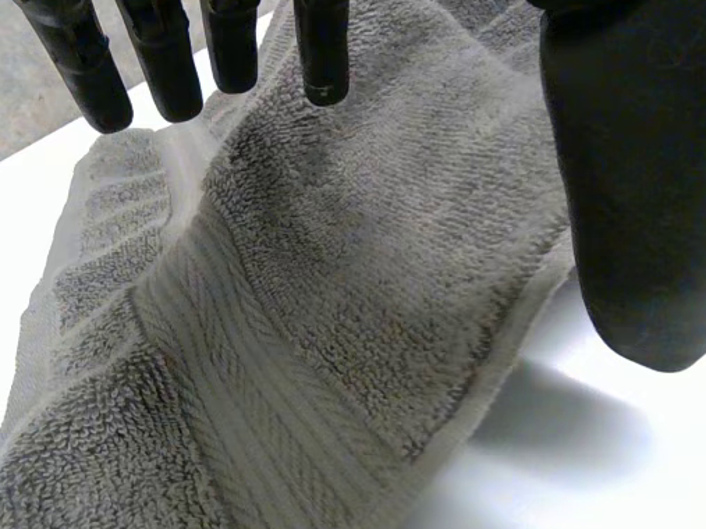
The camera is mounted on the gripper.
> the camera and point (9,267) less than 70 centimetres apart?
yes
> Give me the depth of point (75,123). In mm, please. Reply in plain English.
The z-distance from the camera to point (75,123) is 610 millimetres.
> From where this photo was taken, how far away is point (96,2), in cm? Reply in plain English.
The camera is separated from point (96,2) by 60.4 centimetres.
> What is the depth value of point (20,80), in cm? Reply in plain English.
Along the camera's viewing axis, point (20,80) is 57.5 centimetres out.
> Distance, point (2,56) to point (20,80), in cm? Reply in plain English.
The segment joining point (2,56) and point (20,80) has a length of 2.7 centimetres.
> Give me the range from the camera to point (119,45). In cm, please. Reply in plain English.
Point (119,45) sits 63.0 centimetres from the camera.
